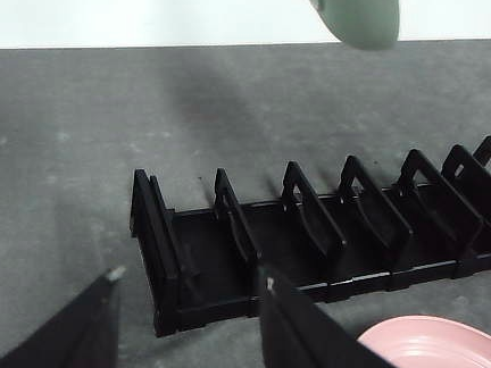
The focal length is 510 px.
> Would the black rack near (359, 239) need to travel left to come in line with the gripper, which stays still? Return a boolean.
true
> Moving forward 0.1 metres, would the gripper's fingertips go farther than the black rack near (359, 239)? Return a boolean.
false
